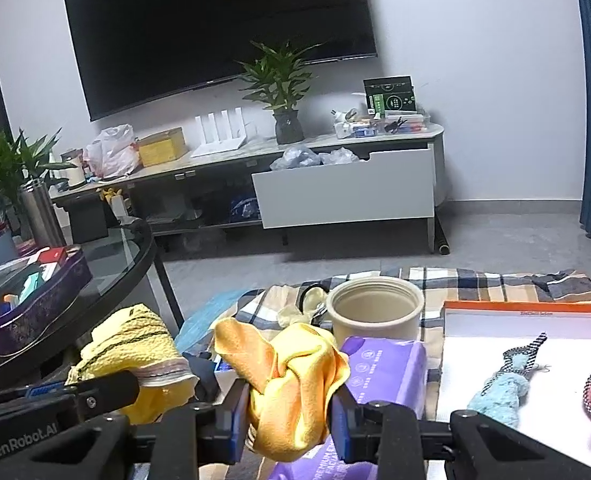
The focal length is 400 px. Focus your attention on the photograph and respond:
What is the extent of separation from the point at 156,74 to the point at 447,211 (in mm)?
1504

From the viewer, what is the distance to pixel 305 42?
1.507 meters

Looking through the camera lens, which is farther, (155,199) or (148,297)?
(155,199)

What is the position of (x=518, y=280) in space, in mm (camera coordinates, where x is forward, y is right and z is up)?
(502, 319, -49)

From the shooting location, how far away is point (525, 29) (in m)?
1.295

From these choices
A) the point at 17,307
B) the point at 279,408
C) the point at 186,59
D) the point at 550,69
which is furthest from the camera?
the point at 186,59

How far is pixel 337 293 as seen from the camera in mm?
377

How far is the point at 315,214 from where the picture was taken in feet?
4.511

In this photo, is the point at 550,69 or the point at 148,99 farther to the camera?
the point at 148,99

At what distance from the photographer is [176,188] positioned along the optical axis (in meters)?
1.666

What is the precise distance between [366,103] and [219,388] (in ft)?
4.900

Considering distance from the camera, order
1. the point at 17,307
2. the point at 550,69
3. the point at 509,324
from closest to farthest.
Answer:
the point at 509,324 < the point at 17,307 < the point at 550,69

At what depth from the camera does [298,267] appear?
1546 millimetres

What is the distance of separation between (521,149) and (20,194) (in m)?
1.830

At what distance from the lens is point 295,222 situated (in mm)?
1404

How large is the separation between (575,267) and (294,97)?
122.2 centimetres

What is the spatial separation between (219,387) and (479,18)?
1.676 m

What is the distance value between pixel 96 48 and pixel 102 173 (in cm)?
70.2

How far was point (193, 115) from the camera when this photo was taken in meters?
1.787

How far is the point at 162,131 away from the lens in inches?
72.86

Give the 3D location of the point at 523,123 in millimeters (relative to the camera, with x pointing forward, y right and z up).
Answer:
(1487, 990, 540)

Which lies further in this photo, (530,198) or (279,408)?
(530,198)

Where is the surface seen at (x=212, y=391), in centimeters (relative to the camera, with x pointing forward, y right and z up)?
(38.2, -8.6, -15.5)
